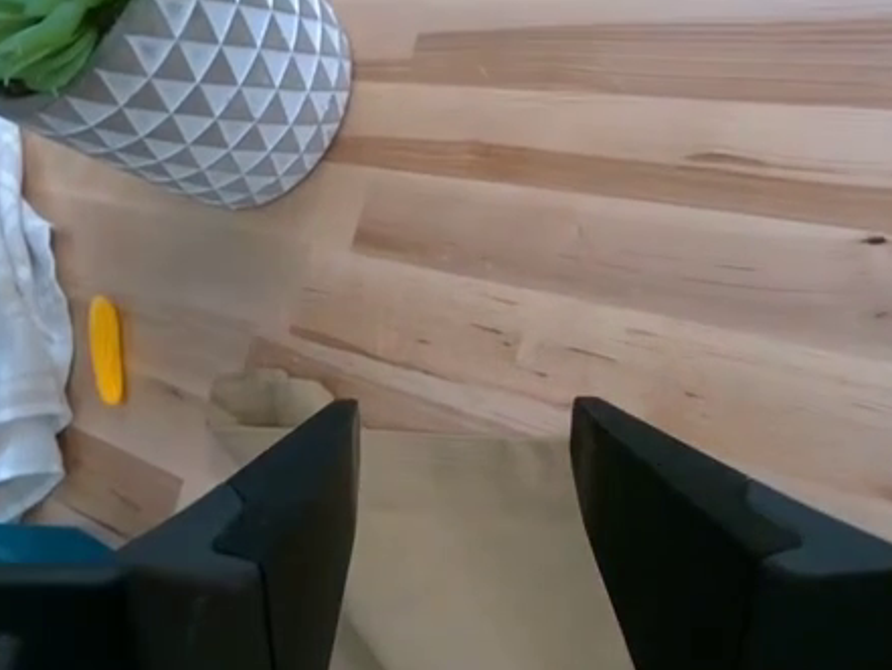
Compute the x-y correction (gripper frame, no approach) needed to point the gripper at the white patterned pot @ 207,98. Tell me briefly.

Move 0.093 m to the left and 0.044 m up.

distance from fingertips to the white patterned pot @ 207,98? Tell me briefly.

0.209 m away.

